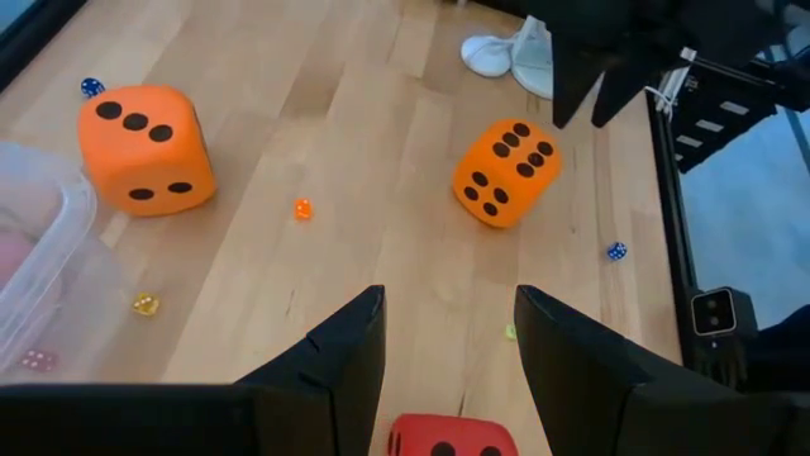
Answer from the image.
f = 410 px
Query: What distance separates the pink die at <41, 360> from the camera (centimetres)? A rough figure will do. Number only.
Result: 30
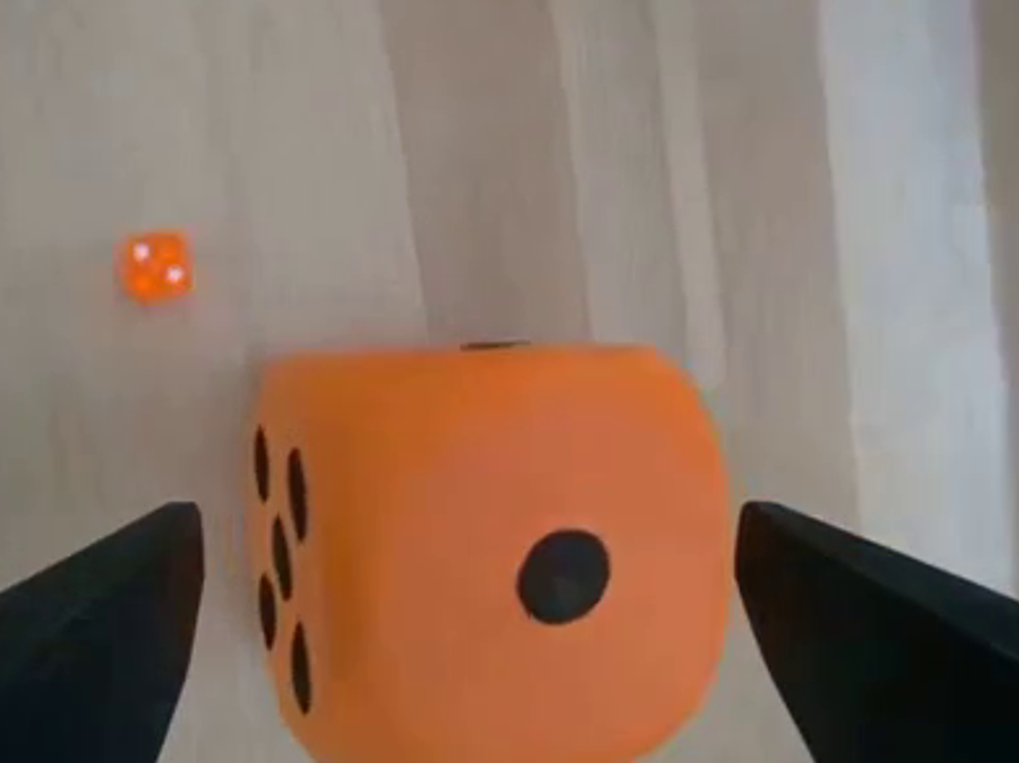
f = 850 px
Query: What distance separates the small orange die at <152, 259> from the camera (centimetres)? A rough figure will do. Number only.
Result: 20
